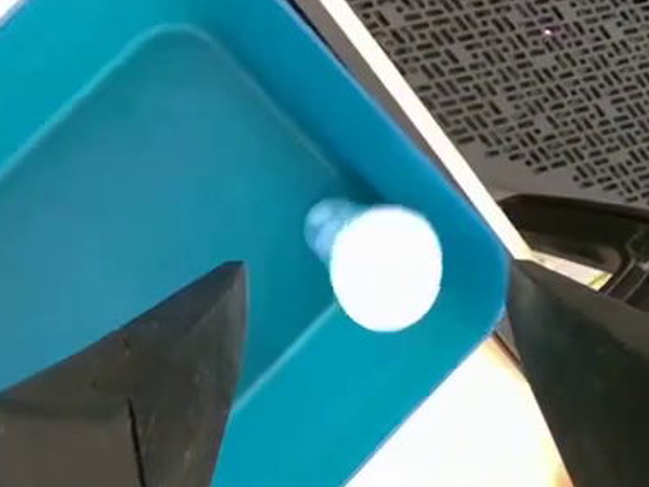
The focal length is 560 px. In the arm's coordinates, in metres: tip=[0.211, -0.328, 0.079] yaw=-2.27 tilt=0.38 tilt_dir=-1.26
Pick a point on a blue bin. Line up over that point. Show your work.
Blue bin: pixel (115, 156)
Where the gripper would land: (348, 262)
Offset right in the image ≈ -0.060 m
Offset up in the image ≈ 0.026 m
Image right, in the arm's axes = (cos(yaw), sin(yaw)) = (cos(-2.27), sin(-2.27)) = (-0.644, -0.765)
Image up, in the arm's axes = (-sin(yaw), cos(yaw)) = (0.765, -0.644)
Move = offset right · image right + offset up · image up = -0.060 · (-0.644, -0.765) + 0.026 · (0.765, -0.644) = (0.059, 0.029) m
Goal = tip + move = (0.211, -0.328) + (0.059, 0.029) = (0.270, -0.299) m
Distance to move = √(0.059² + 0.029²) = 0.066 m
Lined up before the move (within 0.02 m)? 0.066 ≥ 0.02, so no
